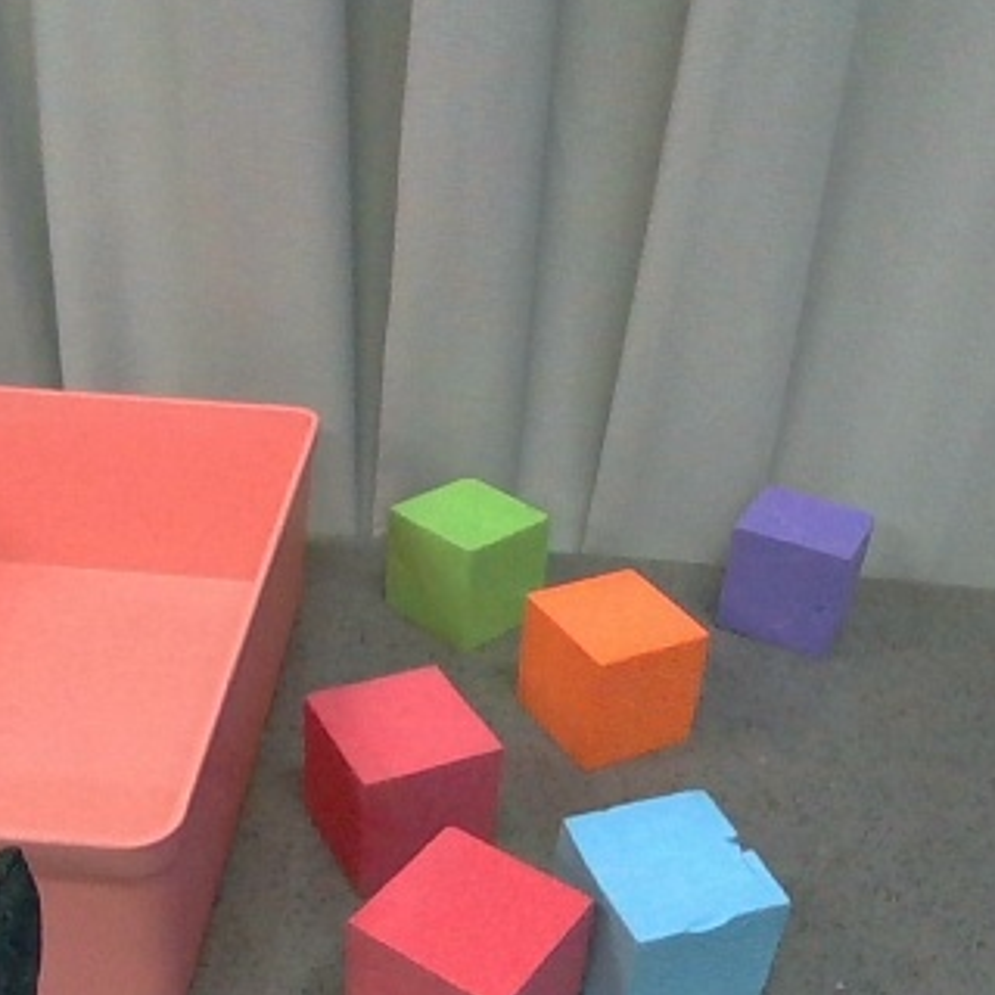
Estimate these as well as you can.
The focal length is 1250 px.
- Could you tell me whether the purple cube would fit into a gap 130 millimetres wide?
[a] No
[b] Yes
- [b]
- Tell me how far into the scene the purple cube sits, measured from the camera.
[a] 628 millimetres
[b] 332 millimetres
- [a]
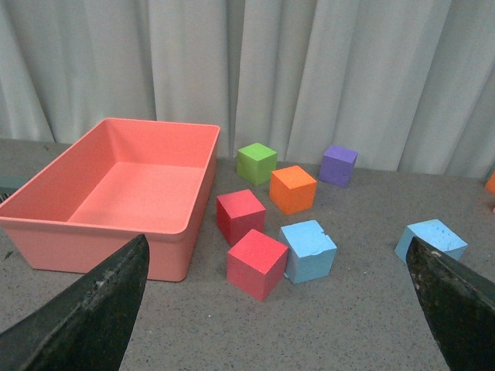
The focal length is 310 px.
- Tell me how far into the scene the purple cube sits, measured from the camera.
[a] 1072 millimetres
[b] 629 millimetres
- [b]
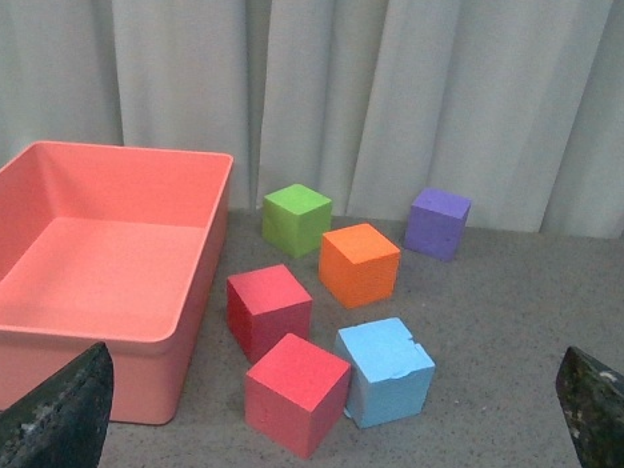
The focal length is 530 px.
- Tell me how far into the scene the purple cube sits, measured from the camera.
[a] 380 millimetres
[b] 628 millimetres
- [b]
